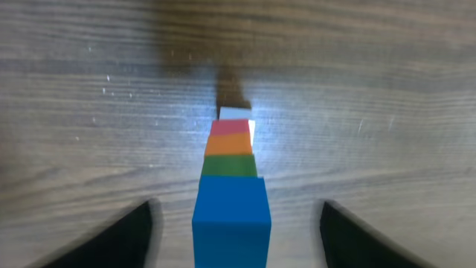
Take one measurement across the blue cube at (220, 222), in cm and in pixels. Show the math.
Physical span ≈ 2.7 cm
Edge pixels: (193, 222), (271, 222)
Span in the image = 271 - 193 = 78 px
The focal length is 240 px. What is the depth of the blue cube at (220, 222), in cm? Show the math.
Depth = focal length * physical span / span in the image = 240 * 2.7 / 78 = 8.3 cm
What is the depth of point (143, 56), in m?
0.179
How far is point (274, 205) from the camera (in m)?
0.239
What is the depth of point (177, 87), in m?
0.190
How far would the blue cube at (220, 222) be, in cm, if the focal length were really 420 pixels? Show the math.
Depth = focal length * physical span / span in the image = 420 * 2.7 / 78 = 14.5 cm
